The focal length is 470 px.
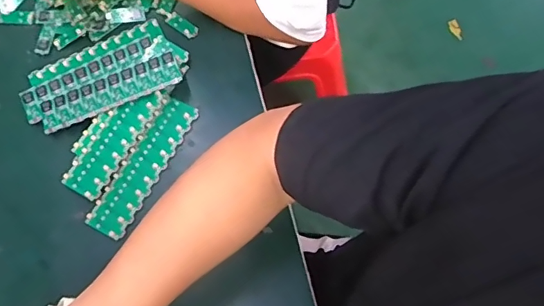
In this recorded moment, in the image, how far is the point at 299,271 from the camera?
53.1 centimetres

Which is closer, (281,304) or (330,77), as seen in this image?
(281,304)

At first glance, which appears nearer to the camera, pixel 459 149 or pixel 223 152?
pixel 459 149

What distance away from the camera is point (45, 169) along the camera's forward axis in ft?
1.92

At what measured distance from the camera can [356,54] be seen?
1345 millimetres

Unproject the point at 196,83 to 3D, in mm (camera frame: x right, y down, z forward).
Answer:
(-97, -90, 614)

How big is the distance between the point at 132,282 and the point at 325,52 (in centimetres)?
65.3

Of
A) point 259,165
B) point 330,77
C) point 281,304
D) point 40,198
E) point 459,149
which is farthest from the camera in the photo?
point 330,77

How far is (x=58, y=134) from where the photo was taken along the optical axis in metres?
0.60

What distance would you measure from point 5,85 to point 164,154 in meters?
0.24

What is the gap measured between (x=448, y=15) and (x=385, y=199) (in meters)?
1.42

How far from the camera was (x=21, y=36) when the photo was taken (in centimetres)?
65.0

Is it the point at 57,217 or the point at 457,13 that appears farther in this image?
the point at 457,13

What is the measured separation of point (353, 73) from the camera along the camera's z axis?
1.36m

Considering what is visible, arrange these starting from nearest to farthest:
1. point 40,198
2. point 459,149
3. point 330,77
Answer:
1. point 459,149
2. point 40,198
3. point 330,77

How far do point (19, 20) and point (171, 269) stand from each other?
1.562 ft

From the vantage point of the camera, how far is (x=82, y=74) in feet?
2.02

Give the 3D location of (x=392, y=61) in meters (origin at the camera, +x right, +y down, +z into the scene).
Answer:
(0.341, -0.257, 1.340)

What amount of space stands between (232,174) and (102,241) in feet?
0.82

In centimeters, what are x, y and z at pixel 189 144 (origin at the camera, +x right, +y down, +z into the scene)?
(-10.2, -1.1, 59.0)

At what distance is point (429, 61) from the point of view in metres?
1.33

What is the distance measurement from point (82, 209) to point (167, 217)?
9.09 inches

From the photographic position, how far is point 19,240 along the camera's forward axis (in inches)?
22.11
